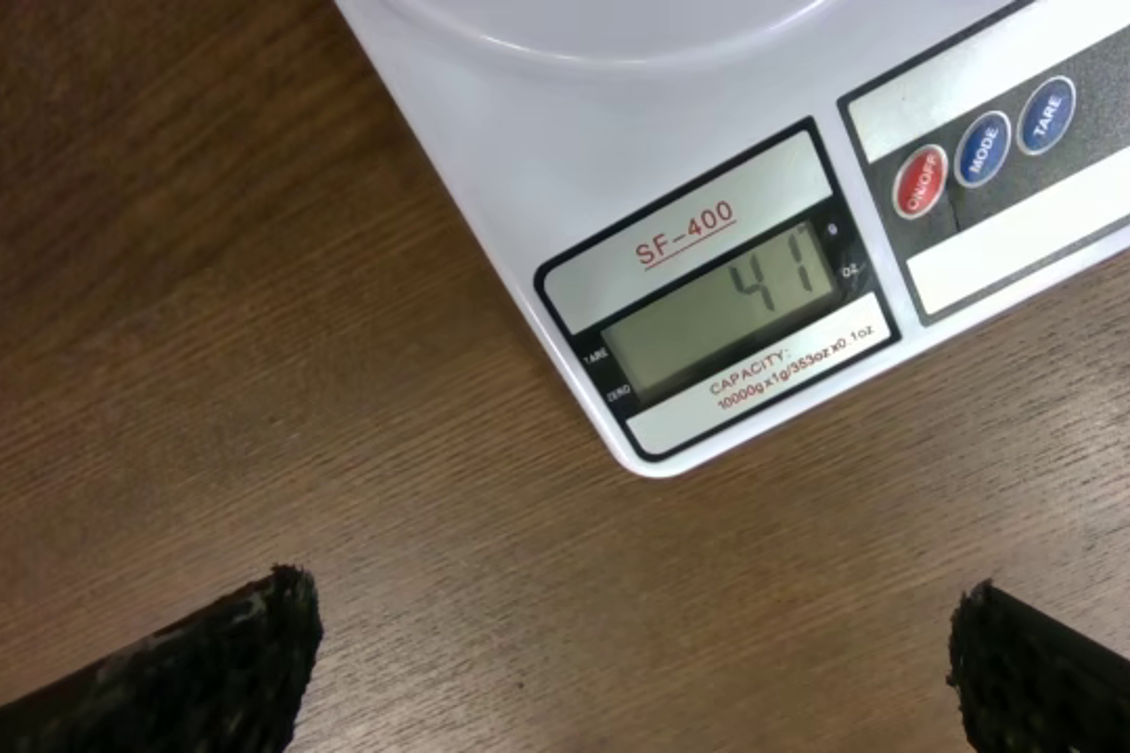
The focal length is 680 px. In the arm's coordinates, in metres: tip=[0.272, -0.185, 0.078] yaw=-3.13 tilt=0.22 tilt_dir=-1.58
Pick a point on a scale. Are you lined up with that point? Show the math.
Scale: pixel (775, 185)
Where the gripper would land: (643, 446)
Gap right in the image ≈ 0.028 m
Gap up in the image ≈ 0.062 m
Image right, in the arm's axes = (cos(yaw), sin(yaw)) = (cos(-3.13), sin(-3.13)) = (-1.000, -0.012)
Image up, in the arm's axes = (-sin(yaw), cos(yaw)) = (0.012, -1.000)
Move = gap right * image right + gap up * image up = 0.028 * (-1.000, -0.012) + 0.062 * (0.012, -1.000) = (-0.027, -0.062) m
Target = tip + move = (0.272, -0.185) + (-0.027, -0.062) = (0.245, -0.247) m
Length of the move = sqrt((-0.027)^2 + (-0.062)^2) = 0.068 m
Lined up (within 0.02 m)? 0.068 >= 0.02, so no
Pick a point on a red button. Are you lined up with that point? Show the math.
Red button: pixel (919, 187)
Where the gripper would land: (643, 446)
Gap right in the image ≈ 0.060 m
Gap up in the image ≈ 0.061 m
Image right, in the arm's axes = (cos(yaw), sin(yaw)) = (cos(-3.13), sin(-3.13)) = (-1.000, -0.012)
Image up, in the arm's axes = (-sin(yaw), cos(yaw)) = (0.012, -1.000)
Move = gap right * image right + gap up * image up = 0.060 * (-1.000, -0.012) + 0.061 * (0.012, -1.000) = (-0.059, -0.062) m
Target = tip + move = (0.272, -0.185) + (-0.059, -0.062) = (0.213, -0.247) m
Length of the move = sqrt((-0.059)^2 + (-0.062)^2) = 0.086 m
Lined up (within 0.02 m)? 0.086 >= 0.02, so no
